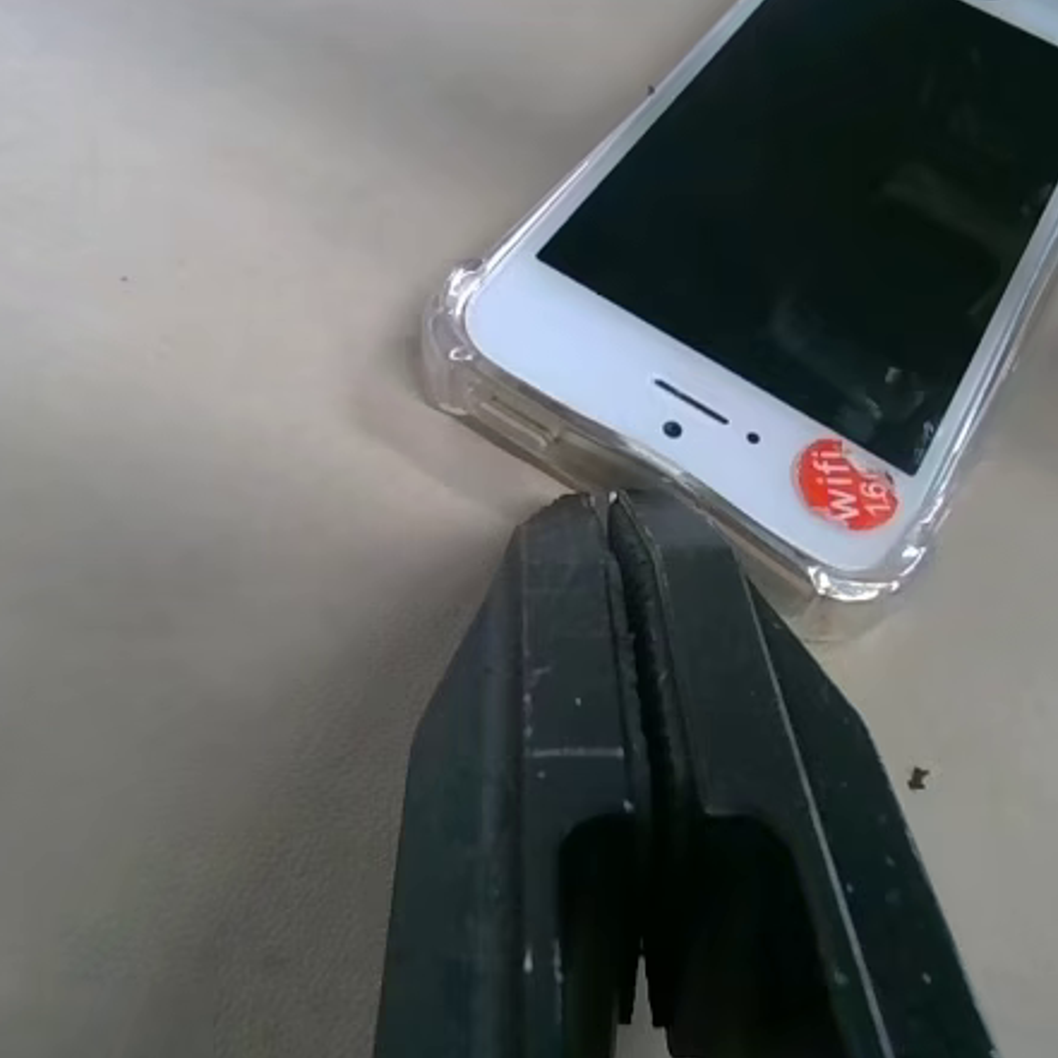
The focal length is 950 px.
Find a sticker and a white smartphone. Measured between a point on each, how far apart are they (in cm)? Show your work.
Sticker: at (843, 493), depth ≈ 10.3 cm
White smartphone: at (778, 284), depth ≈ 11.7 cm
Offset in the image plane ≈ 2.6 cm
Depth offset = 11.7 - 10.3 = 1.4 cm
Total distance = √(offset in the image plane² + depth offset²) = √(2.6² + 1.4²) = 3.0 cm
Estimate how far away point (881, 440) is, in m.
0.107
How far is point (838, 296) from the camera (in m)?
0.117
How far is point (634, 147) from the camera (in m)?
0.124
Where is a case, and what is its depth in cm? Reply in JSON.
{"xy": [833, 605], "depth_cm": 9.9}
